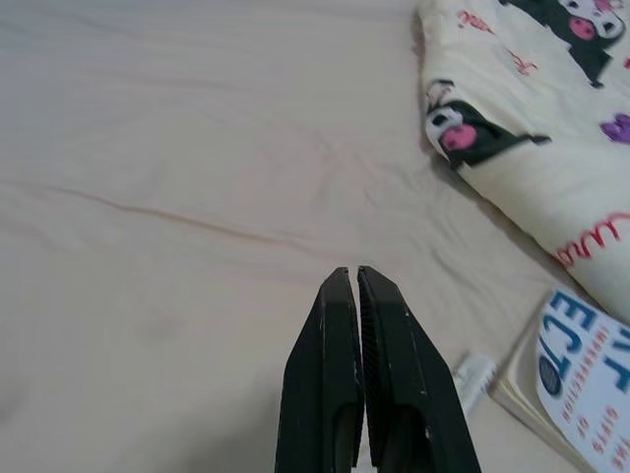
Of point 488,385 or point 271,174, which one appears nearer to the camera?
point 488,385

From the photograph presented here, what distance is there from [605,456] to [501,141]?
0.300 metres

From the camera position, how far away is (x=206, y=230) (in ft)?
1.426

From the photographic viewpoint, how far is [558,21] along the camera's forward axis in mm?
667

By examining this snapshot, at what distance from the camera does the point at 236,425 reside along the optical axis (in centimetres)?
31.8

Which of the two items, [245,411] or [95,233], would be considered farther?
[95,233]

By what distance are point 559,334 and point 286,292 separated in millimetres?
257

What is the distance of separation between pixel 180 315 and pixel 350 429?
334mm

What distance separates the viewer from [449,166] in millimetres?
523

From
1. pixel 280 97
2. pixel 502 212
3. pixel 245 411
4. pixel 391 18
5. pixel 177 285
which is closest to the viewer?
pixel 245 411

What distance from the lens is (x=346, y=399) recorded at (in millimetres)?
65

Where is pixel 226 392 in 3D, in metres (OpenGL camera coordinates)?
(-0.072, -0.132, -0.332)

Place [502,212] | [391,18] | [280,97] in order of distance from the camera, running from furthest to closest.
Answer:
[391,18]
[280,97]
[502,212]

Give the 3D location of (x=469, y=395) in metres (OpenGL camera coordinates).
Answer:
(0.128, -0.135, -0.333)

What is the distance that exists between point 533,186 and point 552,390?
19.8 centimetres

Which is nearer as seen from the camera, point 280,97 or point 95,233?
point 95,233

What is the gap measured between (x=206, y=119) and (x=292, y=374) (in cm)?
53.3

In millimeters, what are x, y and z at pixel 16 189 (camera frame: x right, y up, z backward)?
(-331, 48, -445)

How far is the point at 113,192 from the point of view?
17.91 inches

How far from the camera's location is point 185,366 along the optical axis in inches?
13.51

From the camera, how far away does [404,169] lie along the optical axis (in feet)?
1.690

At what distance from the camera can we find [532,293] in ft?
1.349

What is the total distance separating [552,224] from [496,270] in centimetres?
7.1
